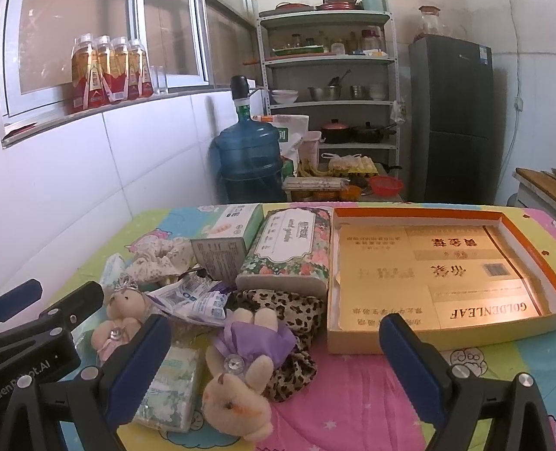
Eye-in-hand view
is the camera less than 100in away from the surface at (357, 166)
yes
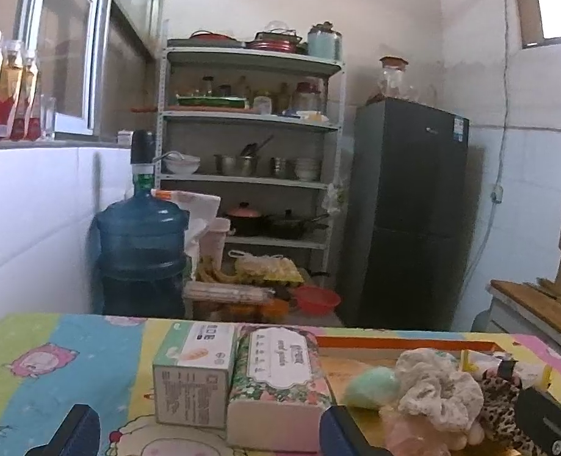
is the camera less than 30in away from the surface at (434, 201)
no
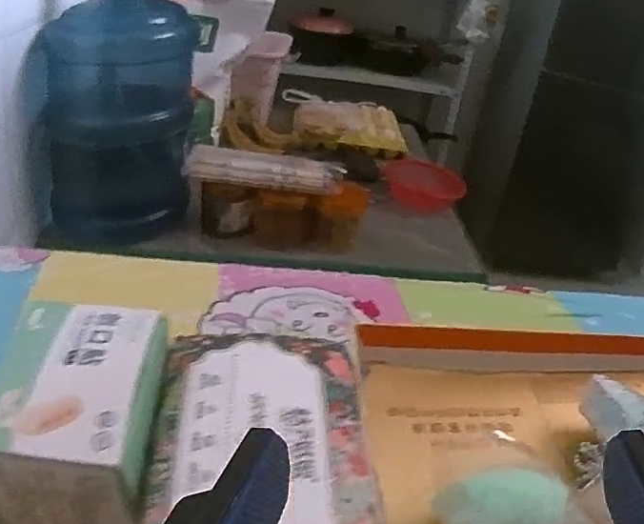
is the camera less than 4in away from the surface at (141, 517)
no
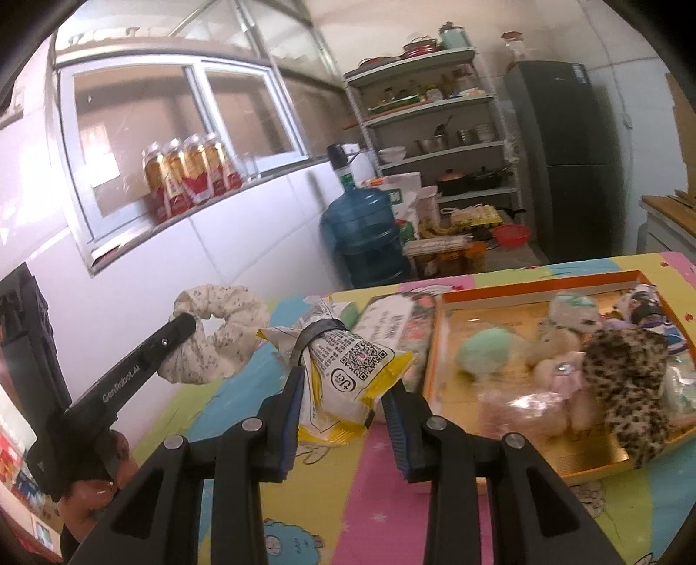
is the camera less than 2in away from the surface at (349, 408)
no
